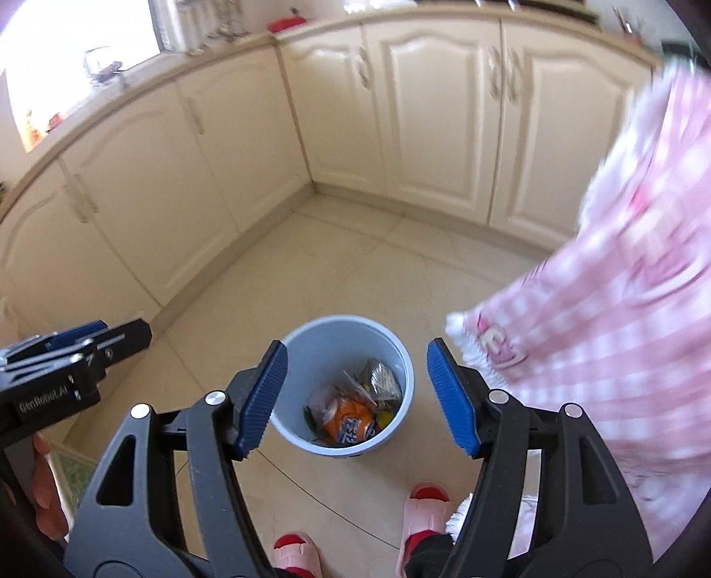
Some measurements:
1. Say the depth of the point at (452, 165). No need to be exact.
779 mm
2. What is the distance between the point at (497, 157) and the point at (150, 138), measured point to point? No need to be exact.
1048 mm
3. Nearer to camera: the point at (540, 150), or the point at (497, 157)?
The point at (540, 150)
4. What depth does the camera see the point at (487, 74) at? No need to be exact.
502 mm
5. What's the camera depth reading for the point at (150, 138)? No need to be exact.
586 mm
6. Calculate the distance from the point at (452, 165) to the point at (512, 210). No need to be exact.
239 mm
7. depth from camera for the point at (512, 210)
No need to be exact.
753 mm
